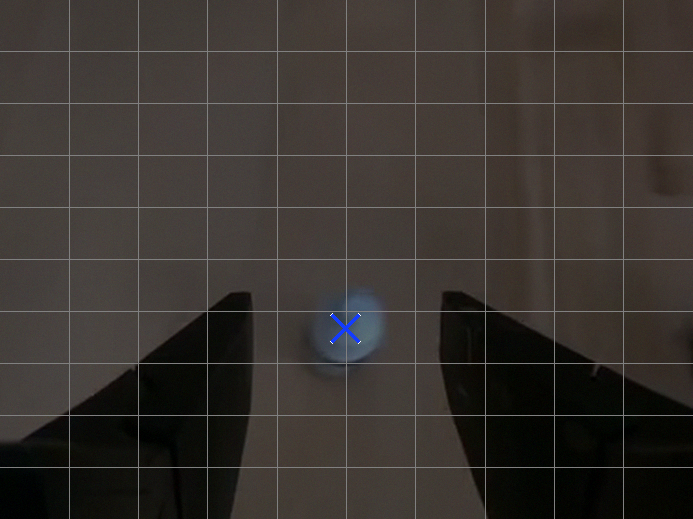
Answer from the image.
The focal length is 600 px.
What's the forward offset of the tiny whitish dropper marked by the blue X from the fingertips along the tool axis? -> 2.3 centimetres
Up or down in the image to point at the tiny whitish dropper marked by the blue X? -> down
